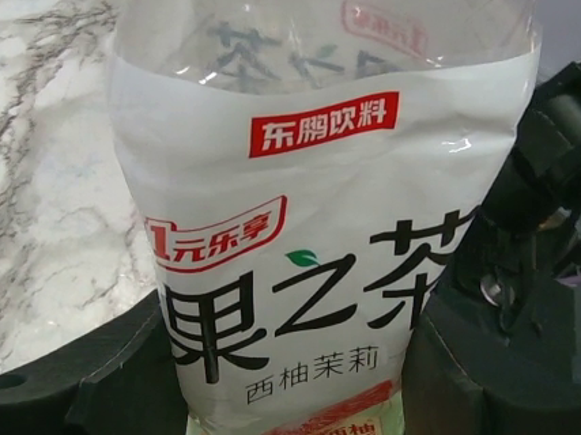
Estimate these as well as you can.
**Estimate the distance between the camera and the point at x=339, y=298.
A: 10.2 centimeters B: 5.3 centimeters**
A: 10.2 centimeters

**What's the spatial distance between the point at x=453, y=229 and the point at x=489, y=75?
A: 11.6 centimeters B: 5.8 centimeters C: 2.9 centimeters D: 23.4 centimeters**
C: 2.9 centimeters

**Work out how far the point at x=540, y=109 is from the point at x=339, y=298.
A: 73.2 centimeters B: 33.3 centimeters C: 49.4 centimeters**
B: 33.3 centimeters

